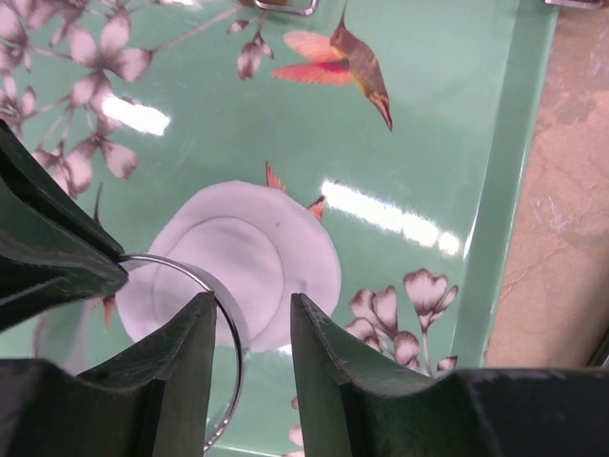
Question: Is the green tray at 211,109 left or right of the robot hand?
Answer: To center on the green tray at 211,109, the arm must translate left.

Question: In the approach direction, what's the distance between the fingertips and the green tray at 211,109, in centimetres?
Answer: Counting only the direction the gripper points, the green tray at 211,109 is ahead of the jaw tips by 11.8 centimetres.

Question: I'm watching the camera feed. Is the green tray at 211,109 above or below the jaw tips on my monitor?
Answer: The green tray at 211,109 appears above the jaw tips in the frame.

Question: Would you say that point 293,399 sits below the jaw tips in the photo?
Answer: Yes.

